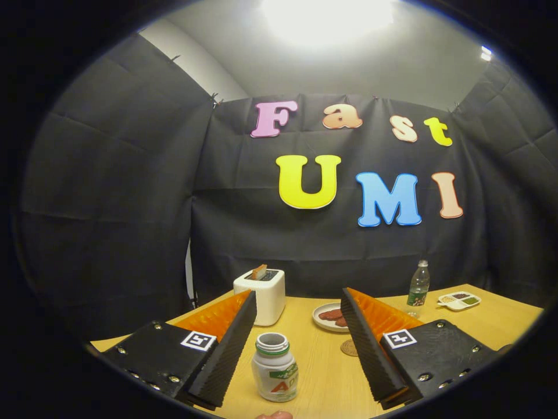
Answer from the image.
Query: between the round brown coaster @ (350, 348) and point (228, 162) which is further from camera
Result: point (228, 162)
Query: Any idea how far the white toaster @ (261, 296) is from the round brown coaster @ (350, 348) (mm)?
Result: ~285 mm
Query: What's the depth to point (315, 344) (mm)?
Result: ~350 mm
Query: How much distance lies between point (195, 128) and the plate @ (328, 327), point to point (mm)?
Result: ~1332 mm
Query: Judging from the image, how far is point (311, 279) from point (288, 95) (mm)?
Result: ~1298 mm
Query: From where this photo was taken, how far away is the plate @ (328, 327) (mm)?
Result: ~418 mm
